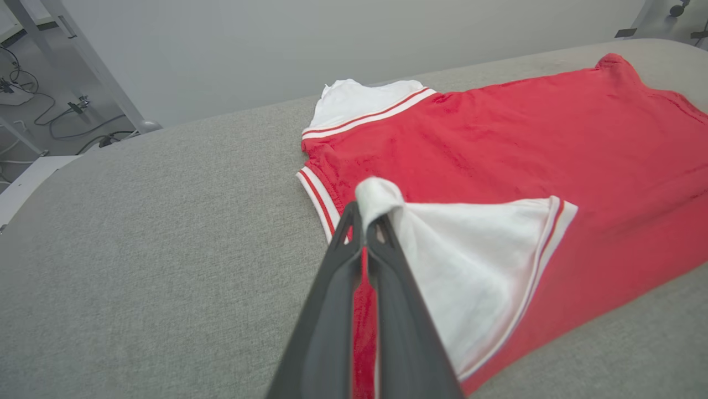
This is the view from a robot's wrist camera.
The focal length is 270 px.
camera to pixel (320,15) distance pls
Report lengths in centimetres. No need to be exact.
Looks like 49cm.

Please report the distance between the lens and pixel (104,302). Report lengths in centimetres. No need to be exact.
It's roughly 19cm from the lens.

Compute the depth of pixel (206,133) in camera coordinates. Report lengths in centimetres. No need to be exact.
Maybe 33cm.

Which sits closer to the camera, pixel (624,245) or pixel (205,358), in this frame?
Pixel (205,358) is nearer the lens.

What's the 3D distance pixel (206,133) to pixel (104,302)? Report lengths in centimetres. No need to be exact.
That's roughly 21cm.

